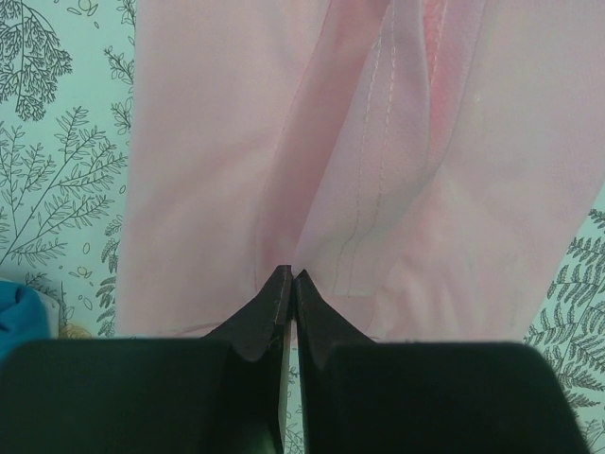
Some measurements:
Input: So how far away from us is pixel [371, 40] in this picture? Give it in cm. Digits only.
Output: 16.8
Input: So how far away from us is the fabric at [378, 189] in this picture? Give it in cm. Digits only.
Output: 17.4
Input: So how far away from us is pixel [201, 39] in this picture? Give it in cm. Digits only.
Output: 17.5
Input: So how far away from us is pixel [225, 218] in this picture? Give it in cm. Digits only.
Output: 20.6
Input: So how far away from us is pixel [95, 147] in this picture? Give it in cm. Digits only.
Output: 19.9
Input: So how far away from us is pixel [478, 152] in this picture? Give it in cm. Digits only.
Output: 18.2
